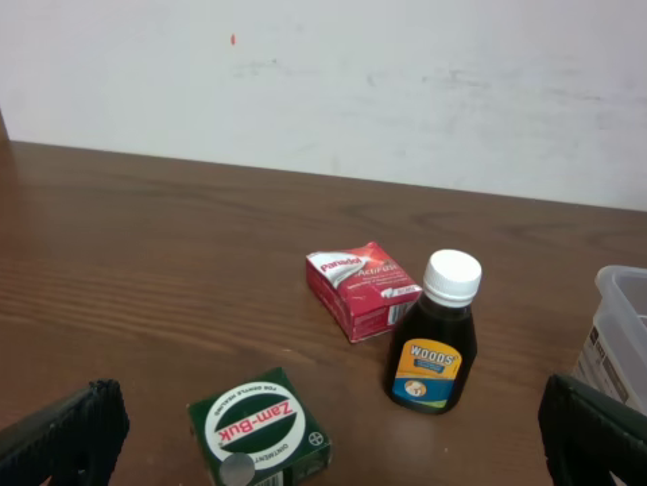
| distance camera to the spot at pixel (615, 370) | 24.0 cm. |
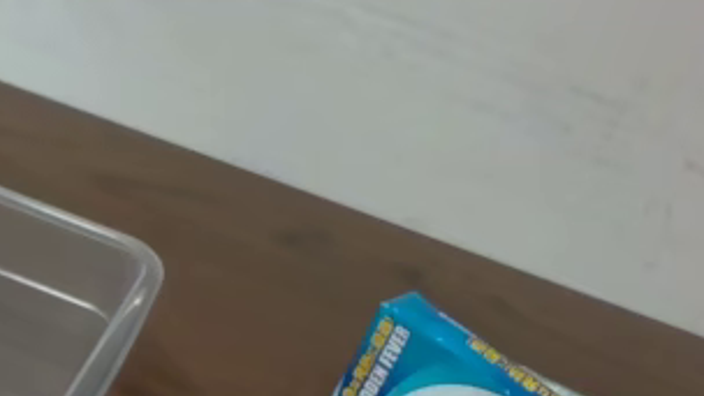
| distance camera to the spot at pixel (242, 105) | 59.5 cm. |
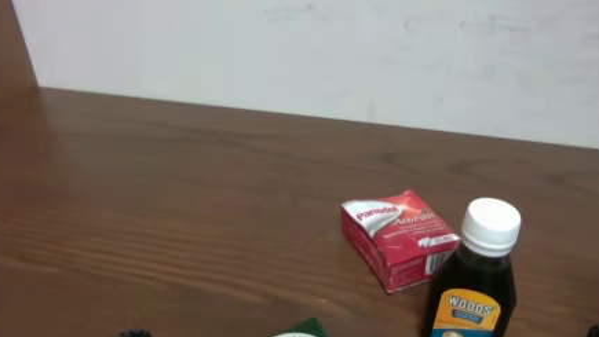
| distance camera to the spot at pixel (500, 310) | 24.3 cm. |
